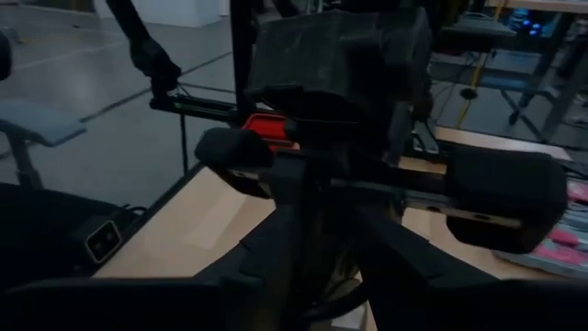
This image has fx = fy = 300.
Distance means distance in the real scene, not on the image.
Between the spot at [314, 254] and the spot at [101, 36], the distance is 515.5 cm.
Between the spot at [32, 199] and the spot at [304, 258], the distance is 74.0 cm.
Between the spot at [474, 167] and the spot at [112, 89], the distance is 321.9 cm.
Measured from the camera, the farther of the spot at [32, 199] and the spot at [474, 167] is the spot at [32, 199].
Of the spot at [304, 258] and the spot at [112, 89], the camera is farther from the spot at [112, 89].
